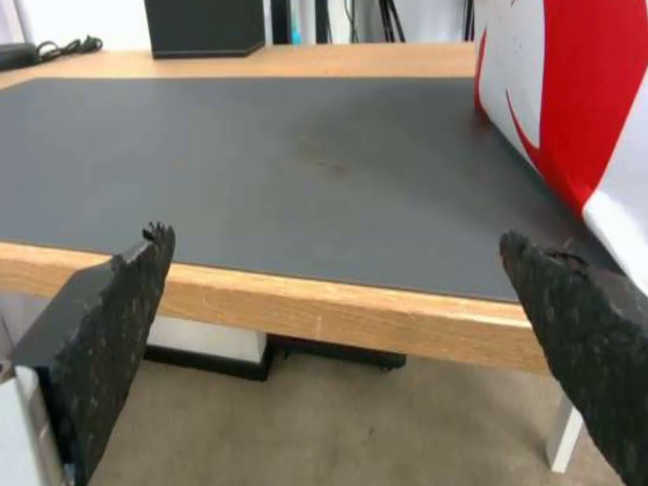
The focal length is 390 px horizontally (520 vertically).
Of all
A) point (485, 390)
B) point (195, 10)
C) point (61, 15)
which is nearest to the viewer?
point (195, 10)

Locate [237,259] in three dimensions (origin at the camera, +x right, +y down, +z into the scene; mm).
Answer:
(-57, 8, 255)

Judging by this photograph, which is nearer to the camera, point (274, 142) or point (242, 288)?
point (242, 288)

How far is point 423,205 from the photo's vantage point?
0.295m

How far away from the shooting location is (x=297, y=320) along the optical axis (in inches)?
9.71

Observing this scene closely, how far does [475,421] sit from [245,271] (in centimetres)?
103.6

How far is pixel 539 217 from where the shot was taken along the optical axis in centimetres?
27.7

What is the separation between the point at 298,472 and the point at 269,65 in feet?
2.479

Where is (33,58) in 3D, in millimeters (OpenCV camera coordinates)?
(-605, -289, 774)

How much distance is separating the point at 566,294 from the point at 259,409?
1134mm

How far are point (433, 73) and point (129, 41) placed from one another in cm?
71.8

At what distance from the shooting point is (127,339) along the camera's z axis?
0.309ft

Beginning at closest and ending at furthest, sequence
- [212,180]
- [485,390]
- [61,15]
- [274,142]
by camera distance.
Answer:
[212,180], [274,142], [61,15], [485,390]

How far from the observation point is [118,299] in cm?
9.1

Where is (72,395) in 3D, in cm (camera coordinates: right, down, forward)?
(-4.9, 2.2, 7.3)

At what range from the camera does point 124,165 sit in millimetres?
370

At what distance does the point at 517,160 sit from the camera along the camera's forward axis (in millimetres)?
344

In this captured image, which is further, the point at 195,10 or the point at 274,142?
the point at 195,10

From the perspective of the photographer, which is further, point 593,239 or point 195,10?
point 195,10

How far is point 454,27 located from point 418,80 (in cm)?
254.8

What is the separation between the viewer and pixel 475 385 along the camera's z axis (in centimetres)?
118.4

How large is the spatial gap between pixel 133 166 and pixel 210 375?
971mm

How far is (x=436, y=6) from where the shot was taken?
2745 mm
